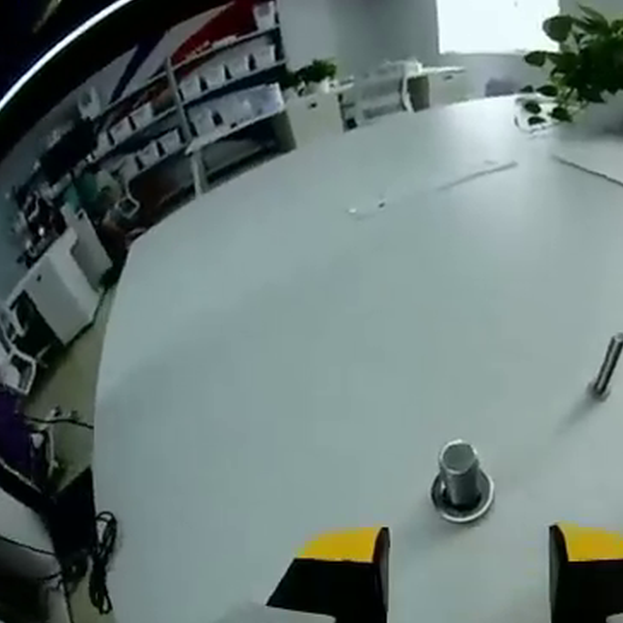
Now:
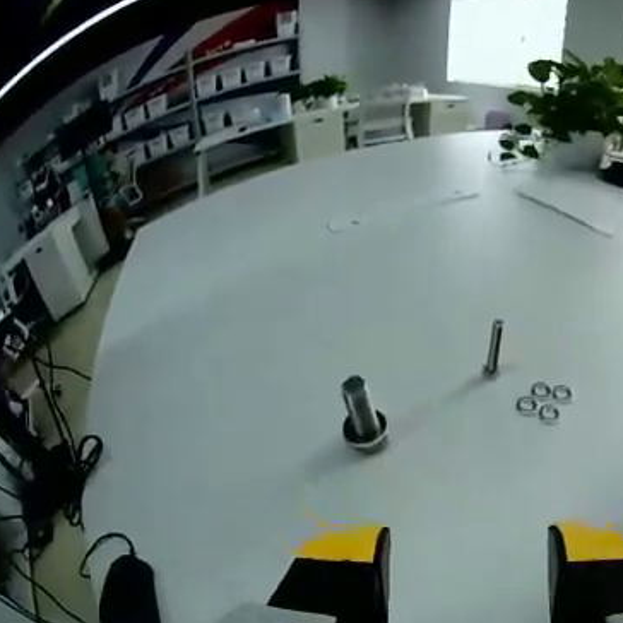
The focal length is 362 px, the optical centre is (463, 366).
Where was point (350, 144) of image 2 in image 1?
[348, 126]
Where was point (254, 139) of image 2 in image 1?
[247, 133]
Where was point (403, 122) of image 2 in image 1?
[401, 98]
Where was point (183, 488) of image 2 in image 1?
[227, 581]
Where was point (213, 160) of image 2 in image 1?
[208, 159]
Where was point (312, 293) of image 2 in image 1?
[346, 300]
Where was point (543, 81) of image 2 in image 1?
[561, 40]
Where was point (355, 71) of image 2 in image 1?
[342, 53]
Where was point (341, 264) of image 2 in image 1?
[376, 258]
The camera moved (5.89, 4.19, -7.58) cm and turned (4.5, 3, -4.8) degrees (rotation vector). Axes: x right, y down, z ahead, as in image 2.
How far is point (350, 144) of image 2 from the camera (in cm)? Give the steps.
Same point in image 1: (348, 126)
Lens distortion: too large to triangulate
Depth by eye ≈ 260.2 cm
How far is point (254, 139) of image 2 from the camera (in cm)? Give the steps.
Same point in image 1: (247, 133)
Lens distortion: too large to triangulate
Depth by eye ≈ 368.9 cm
